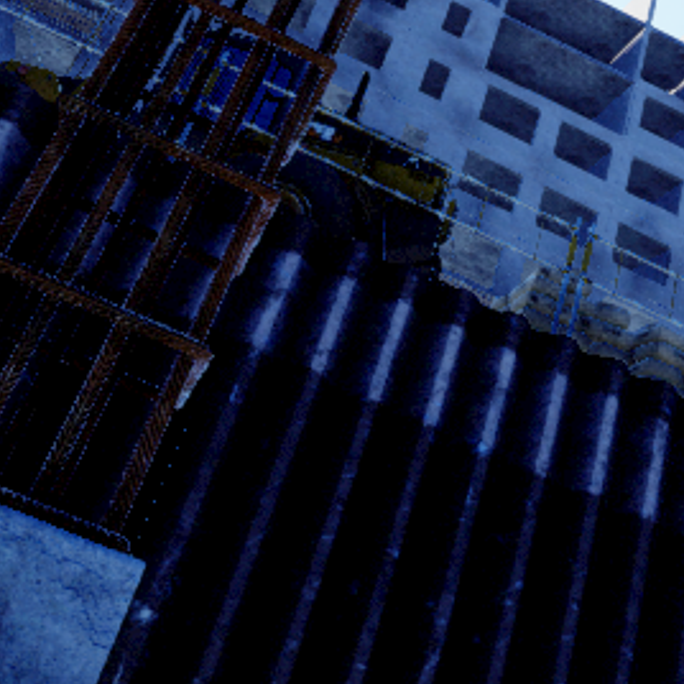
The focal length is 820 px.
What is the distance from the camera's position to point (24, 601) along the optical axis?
1.41m

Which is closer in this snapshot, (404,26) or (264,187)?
(264,187)

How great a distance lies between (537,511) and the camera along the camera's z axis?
6681mm

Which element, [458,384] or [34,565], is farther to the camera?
[458,384]

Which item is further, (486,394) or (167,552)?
(486,394)

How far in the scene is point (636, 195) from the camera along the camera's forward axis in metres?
43.4

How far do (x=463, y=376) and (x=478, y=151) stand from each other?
32.0 m

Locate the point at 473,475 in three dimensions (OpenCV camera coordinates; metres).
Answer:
(1.01, 1.01, 6.60)

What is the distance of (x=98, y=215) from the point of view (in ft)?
5.54

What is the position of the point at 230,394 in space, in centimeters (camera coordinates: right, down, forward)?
(-85, 36, 617)

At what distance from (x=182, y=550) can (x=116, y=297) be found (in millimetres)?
1917

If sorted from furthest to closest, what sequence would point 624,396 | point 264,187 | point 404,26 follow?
1. point 404,26
2. point 624,396
3. point 264,187

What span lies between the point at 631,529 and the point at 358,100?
708 cm

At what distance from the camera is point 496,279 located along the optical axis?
35.6 m

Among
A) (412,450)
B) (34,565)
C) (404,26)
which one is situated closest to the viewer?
(34,565)

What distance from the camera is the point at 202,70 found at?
7.73ft

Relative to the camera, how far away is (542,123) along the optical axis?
3881 centimetres

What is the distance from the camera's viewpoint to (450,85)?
37.8m

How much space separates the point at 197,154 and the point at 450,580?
203 inches

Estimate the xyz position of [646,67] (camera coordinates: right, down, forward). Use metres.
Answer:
(17.14, -15.70, 45.51)

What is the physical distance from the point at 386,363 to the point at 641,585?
2663mm

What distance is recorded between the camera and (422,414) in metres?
6.62

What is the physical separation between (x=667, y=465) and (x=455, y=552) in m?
2.24
